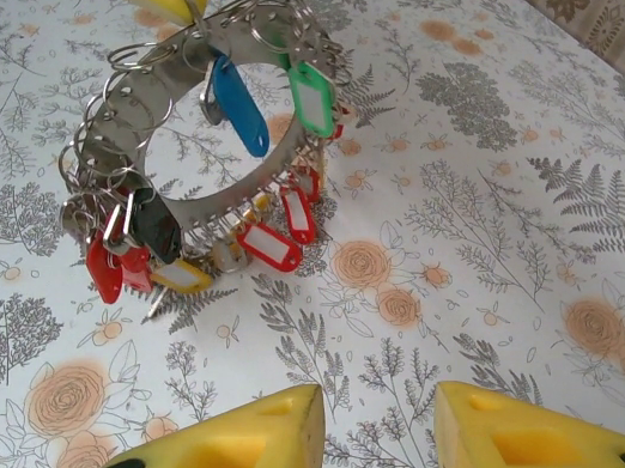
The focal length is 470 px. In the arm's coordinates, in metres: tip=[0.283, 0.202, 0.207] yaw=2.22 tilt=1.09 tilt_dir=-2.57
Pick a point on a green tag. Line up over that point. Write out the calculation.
Green tag: pixel (311, 89)
Where the gripper would land: below the picture
Gap right in the picture ≈ -0.023 m
Gap up in the picture ≈ 0.160 m
Picture right, in the arm's axes = (cos(yaw), sin(yaw)) = (cos(2.22), sin(2.22)) = (-0.605, 0.797)
Picture up, in the arm's axes = (-sin(yaw), cos(yaw)) = (-0.797, -0.605)
Move = gap right × picture right + gap up × picture up = -0.023 × (-0.605, 0.797) + 0.160 × (-0.797, -0.605) = (-0.114, -0.115) m
New position = tip + move = (0.283, 0.202) + (-0.114, -0.115) = (0.169, 0.087) m
Length of the move = √((-0.114)² + (-0.115)²) = 0.162 m
Already lined up (within 0.02 m)? 0.162 ≥ 0.02, so no
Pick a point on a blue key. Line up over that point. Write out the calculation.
Blue key: pixel (236, 103)
Where the gripper would land: below the picture
Gap right in the picture ≈ -0.053 m
Gap up in the picture ≈ 0.135 m
Picture right, in the arm's axes = (cos(yaw), sin(yaw)) = (cos(2.22), sin(2.22)) = (-0.605, 0.797)
Picture up, in the arm's axes = (-sin(yaw), cos(yaw)) = (-0.797, -0.605)
Move = gap right × picture right + gap up × picture up = -0.053 × (-0.605, 0.797) + 0.135 × (-0.797, -0.605) = (-0.076, -0.124) m
New position = tip + move = (0.283, 0.202) + (-0.076, -0.124) = (0.207, 0.078) m
Length of the move = √((-0.076)² + (-0.124)²) = 0.145 m
Already lined up (within 0.02 m)? 0.145 ≥ 0.02, so no
